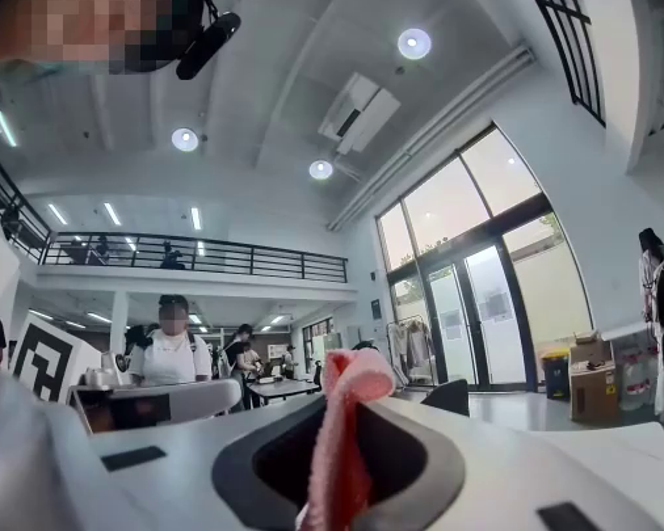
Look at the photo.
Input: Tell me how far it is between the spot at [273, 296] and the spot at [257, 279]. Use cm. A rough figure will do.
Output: 51 cm
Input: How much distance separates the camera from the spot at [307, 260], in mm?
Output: 5391 mm
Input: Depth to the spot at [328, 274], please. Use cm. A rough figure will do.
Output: 552 cm
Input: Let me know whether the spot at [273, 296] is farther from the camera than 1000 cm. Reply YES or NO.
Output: NO
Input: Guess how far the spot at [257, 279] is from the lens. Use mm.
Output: 4221 mm
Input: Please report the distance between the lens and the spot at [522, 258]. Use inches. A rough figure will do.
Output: 91 in
